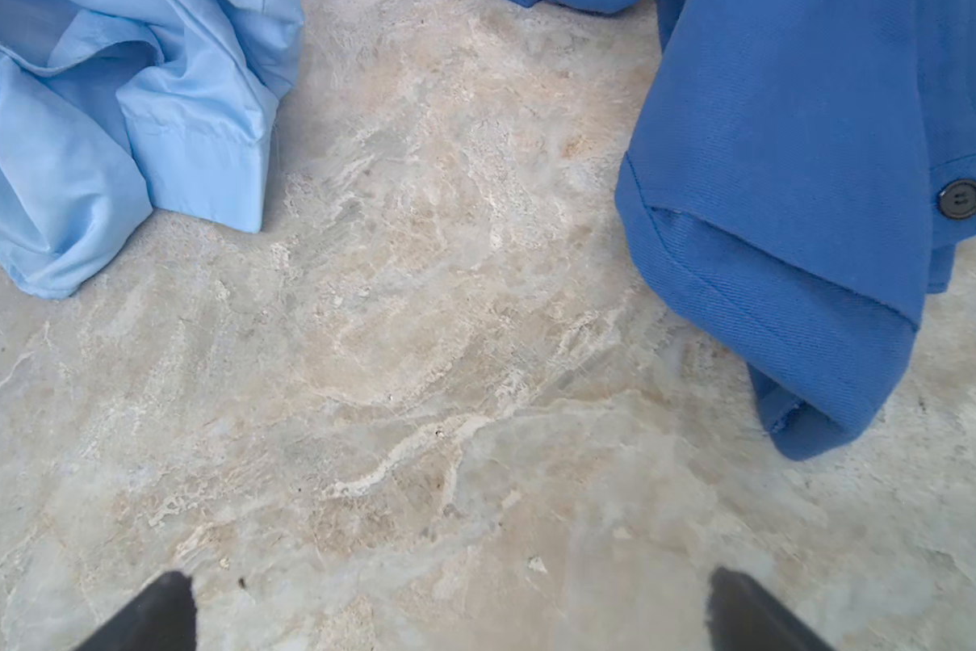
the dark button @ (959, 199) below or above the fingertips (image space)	above
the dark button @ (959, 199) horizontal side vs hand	right
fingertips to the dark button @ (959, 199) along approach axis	0.21m
